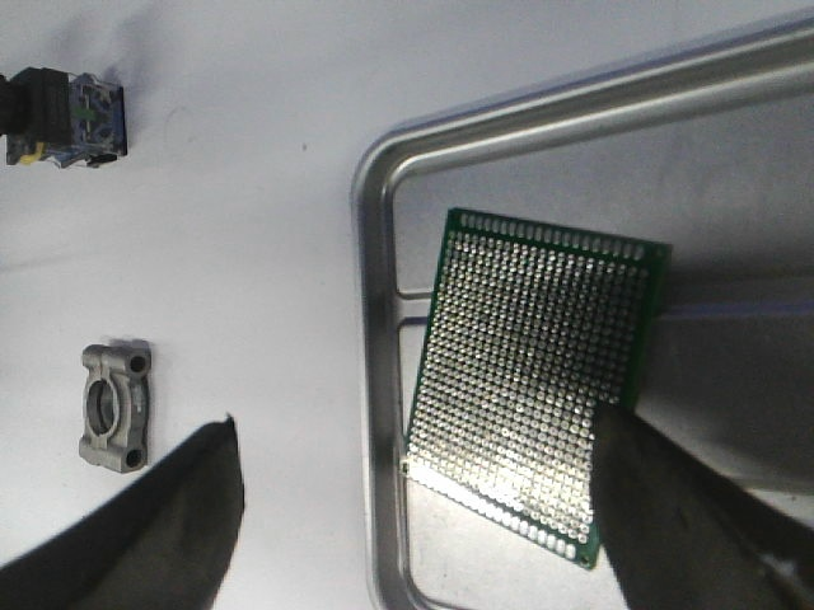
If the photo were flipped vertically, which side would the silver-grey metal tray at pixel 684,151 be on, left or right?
right
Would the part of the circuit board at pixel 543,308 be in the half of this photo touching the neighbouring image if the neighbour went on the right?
yes
